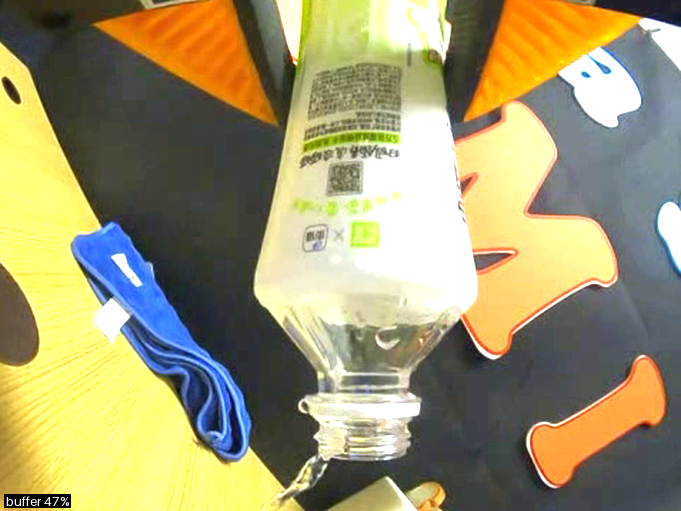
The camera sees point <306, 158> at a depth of 4 inches.
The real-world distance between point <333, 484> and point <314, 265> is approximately 25 inches.
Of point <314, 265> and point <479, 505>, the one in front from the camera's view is point <314, 265>.
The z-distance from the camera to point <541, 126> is 28 inches.
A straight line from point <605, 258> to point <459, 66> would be 28 inches long.
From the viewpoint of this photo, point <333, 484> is 24 inches away.
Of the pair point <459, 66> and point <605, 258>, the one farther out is point <605, 258>.
